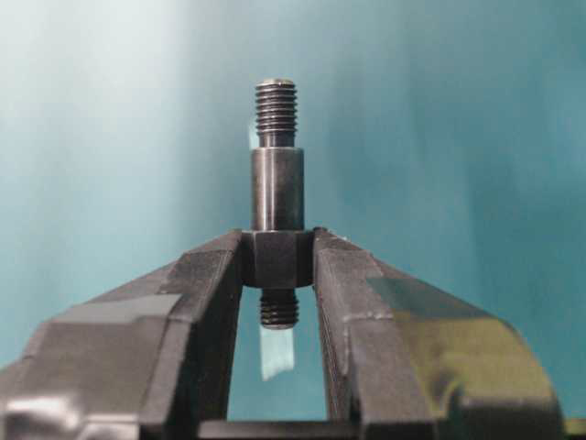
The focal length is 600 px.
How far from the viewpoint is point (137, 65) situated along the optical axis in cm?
23.7

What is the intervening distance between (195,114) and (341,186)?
6.4 centimetres

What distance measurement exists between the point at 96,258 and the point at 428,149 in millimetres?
134

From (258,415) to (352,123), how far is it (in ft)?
0.38

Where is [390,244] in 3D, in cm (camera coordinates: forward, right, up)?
(22.5, 3.8, -0.6)

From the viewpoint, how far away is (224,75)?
0.24 meters

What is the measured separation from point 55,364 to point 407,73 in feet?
0.65

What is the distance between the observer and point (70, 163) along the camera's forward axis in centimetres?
23.2

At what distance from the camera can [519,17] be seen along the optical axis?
23.6 cm

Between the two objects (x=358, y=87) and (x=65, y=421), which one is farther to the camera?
(x=358, y=87)

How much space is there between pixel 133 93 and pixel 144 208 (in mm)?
46

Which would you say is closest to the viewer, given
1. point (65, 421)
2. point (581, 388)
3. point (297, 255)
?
point (65, 421)

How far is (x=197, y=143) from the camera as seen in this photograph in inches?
9.19

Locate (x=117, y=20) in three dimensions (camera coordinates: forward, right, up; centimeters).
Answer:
(24.0, -6.9, 8.4)

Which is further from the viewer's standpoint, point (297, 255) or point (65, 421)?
point (297, 255)

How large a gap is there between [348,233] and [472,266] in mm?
48

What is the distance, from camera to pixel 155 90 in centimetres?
23.5

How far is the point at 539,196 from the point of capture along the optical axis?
229 mm

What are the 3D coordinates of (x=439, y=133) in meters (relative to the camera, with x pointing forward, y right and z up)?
(0.231, 0.058, 0.037)

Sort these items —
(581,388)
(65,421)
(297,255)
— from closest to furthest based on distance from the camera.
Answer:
(65,421), (297,255), (581,388)

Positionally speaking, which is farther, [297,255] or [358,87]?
[358,87]

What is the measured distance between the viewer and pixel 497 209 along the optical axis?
227mm

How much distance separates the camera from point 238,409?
21.0cm
